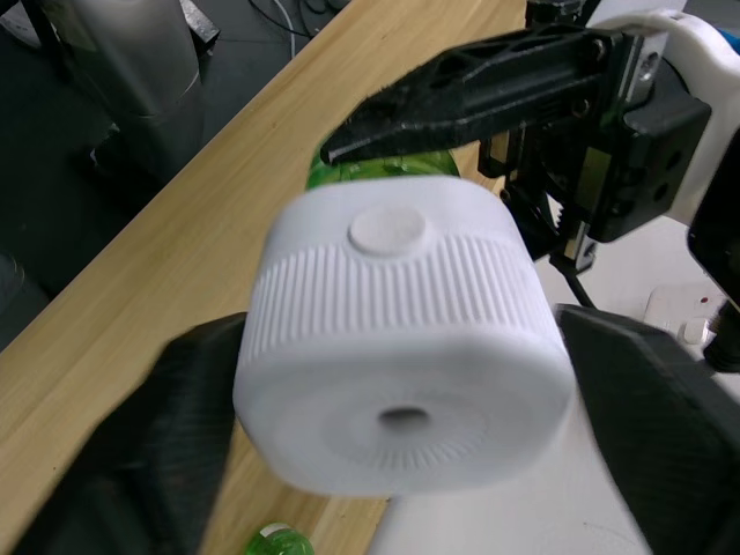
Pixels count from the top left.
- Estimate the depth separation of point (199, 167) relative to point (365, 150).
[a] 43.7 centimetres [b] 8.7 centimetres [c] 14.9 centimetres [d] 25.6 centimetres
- d
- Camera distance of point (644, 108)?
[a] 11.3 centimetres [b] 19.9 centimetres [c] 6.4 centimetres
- a
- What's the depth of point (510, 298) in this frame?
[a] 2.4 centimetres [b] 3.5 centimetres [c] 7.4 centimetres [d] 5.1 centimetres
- c
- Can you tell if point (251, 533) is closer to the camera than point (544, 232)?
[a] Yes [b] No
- b
